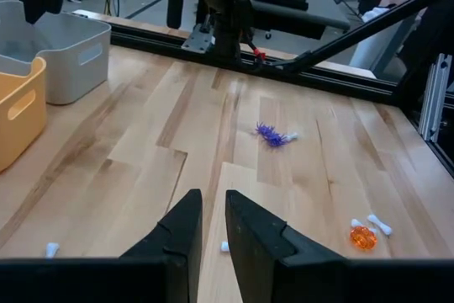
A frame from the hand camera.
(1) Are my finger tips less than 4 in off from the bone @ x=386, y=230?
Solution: No.
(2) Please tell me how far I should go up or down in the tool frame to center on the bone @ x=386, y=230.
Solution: 4.6 in down.
